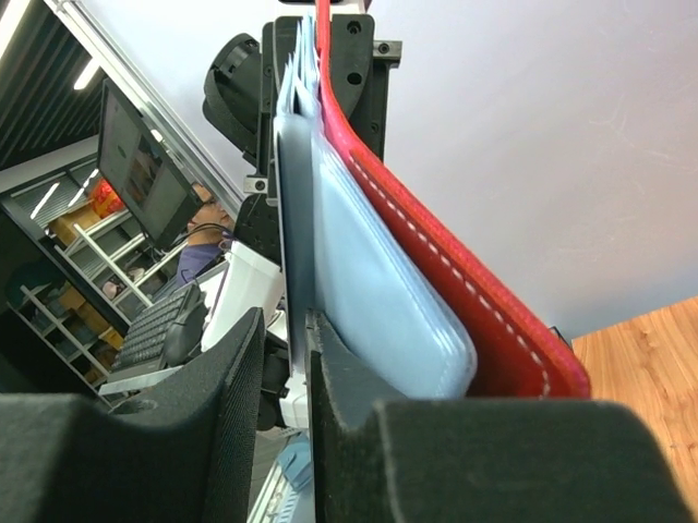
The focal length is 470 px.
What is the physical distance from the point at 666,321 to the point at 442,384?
2.153 feet

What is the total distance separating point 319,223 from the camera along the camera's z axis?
12.1 centimetres

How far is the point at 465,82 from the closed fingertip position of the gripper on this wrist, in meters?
0.550

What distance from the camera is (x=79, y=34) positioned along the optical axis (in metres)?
0.683

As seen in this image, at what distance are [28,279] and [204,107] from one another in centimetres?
466.4

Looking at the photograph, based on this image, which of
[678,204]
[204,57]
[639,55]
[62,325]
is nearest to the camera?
[639,55]

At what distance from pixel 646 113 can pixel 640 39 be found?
0.084 meters

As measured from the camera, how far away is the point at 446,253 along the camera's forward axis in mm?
93

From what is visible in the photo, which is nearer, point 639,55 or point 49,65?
point 639,55

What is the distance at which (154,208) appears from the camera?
748 millimetres

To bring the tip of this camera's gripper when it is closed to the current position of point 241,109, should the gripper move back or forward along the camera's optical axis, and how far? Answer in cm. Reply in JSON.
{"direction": "forward", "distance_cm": 19.1}

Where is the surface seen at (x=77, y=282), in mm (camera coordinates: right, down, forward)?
(-2477, 196, 4058)

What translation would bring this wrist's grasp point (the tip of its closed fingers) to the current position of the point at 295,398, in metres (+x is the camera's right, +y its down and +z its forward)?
(-0.038, 0.128, 0.351)

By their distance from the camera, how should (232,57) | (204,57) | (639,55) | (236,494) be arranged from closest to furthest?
(236,494), (232,57), (639,55), (204,57)

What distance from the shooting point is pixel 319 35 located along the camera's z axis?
13.3 centimetres

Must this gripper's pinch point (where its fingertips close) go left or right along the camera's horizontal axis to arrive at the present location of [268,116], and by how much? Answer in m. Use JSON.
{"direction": "left", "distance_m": 0.026}

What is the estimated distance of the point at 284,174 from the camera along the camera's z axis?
11.7 centimetres

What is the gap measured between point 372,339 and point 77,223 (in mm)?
4587

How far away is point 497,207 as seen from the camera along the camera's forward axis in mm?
679

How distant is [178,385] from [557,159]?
64.1 centimetres

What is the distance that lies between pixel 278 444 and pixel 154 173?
2.107 feet

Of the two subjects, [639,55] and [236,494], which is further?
[639,55]

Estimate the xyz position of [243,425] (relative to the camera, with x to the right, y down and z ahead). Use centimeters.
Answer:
(-2.3, 3.6, 10.0)

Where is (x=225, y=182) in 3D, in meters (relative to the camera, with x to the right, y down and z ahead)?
(-0.204, -0.130, 0.755)

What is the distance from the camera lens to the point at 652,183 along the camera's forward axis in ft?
2.015

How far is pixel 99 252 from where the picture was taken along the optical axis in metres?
3.918

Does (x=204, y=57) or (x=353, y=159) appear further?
(x=204, y=57)
